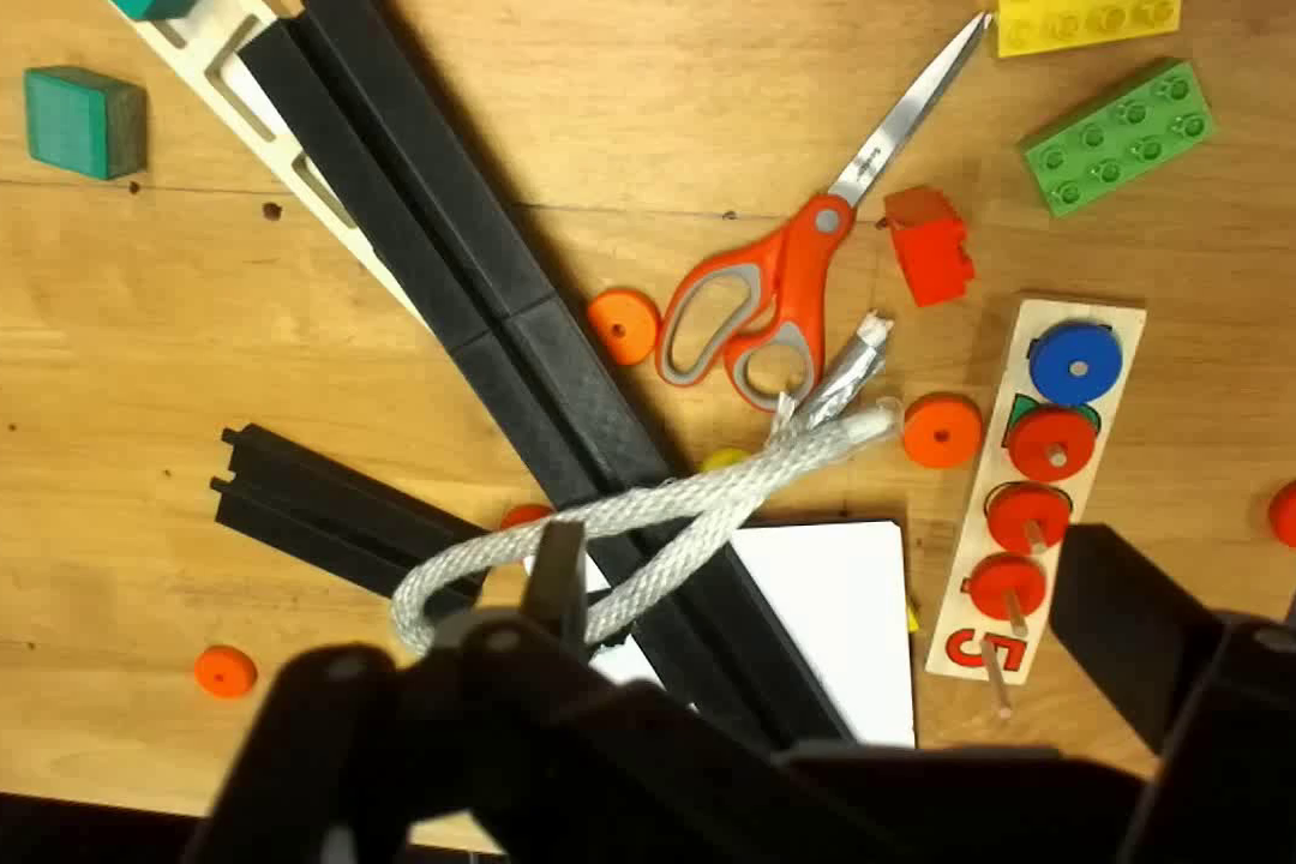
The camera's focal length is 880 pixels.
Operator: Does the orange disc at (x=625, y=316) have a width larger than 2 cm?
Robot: yes
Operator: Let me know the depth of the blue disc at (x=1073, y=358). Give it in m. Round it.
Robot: Depth: 0.39 m.
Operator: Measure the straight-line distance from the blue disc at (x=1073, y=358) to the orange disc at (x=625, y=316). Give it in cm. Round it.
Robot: I get 20 cm.
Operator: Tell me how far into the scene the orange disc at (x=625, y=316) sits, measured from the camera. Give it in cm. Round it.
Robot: About 42 cm from the camera.
